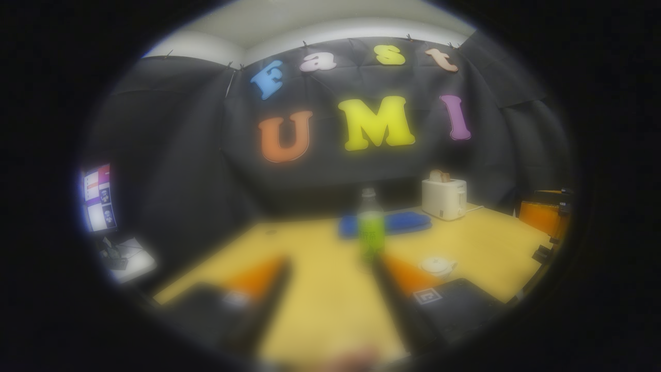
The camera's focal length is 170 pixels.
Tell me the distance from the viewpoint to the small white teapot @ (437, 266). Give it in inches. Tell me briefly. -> Roughly 8.3 in.
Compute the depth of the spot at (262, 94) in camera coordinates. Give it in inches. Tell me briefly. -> I'd say 33.5 in.
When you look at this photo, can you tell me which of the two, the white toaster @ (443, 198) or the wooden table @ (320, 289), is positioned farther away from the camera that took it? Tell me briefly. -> The white toaster is the farther one.
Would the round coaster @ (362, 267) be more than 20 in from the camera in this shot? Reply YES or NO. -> NO
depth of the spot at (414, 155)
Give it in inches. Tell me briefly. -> The spot at (414, 155) sits about 30.1 in away.
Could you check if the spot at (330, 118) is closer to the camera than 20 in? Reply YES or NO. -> NO
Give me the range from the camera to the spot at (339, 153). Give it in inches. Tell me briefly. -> It's roughly 32.0 in from the lens.
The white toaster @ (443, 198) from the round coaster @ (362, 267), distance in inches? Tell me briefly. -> About 18.4 in, straight-line.
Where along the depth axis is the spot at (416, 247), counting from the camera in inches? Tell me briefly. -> The spot at (416, 247) sits about 16.2 in away.
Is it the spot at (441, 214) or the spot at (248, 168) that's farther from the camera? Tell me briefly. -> The spot at (248, 168) is farther.
